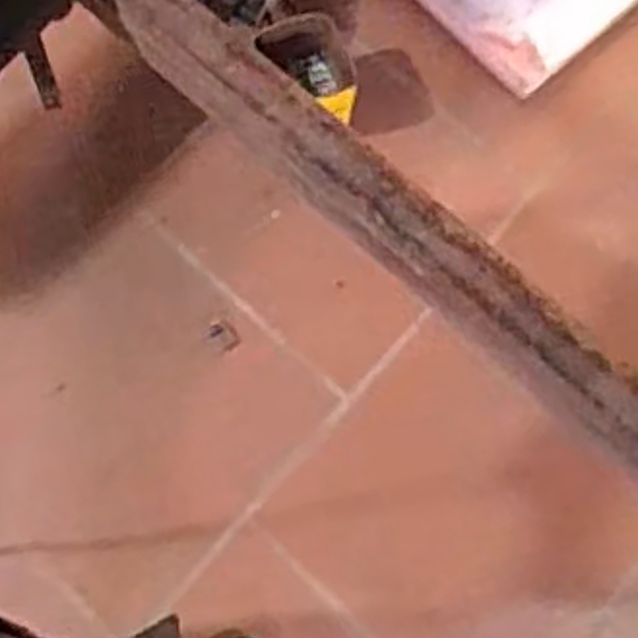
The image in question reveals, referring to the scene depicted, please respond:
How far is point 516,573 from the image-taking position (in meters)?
1.383

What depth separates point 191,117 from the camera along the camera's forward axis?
1.469 metres

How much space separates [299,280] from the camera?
1469 millimetres

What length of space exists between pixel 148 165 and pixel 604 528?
28.95 inches

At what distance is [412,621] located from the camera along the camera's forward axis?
137.0cm

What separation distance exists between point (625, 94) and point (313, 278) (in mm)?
538

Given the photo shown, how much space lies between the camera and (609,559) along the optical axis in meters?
1.389

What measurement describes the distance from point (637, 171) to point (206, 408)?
0.680 metres

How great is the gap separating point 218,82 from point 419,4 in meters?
1.007

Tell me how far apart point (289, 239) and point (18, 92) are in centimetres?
40.5

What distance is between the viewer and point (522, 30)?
154.9 centimetres

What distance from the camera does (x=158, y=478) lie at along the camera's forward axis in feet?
4.606

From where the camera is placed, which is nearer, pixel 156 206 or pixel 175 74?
pixel 175 74

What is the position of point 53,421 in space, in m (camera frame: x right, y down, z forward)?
(-0.337, 0.127, 1.427)

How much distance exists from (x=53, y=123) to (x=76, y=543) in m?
0.532

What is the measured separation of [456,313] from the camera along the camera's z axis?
62.4 cm

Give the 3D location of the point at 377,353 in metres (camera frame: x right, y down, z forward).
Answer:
(0.074, 0.042, 1.450)

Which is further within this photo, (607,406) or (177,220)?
(177,220)

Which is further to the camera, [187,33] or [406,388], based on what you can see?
[406,388]

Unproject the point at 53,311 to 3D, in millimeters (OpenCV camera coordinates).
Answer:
(-351, -12, 1468)

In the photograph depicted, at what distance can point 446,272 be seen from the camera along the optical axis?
0.619 metres
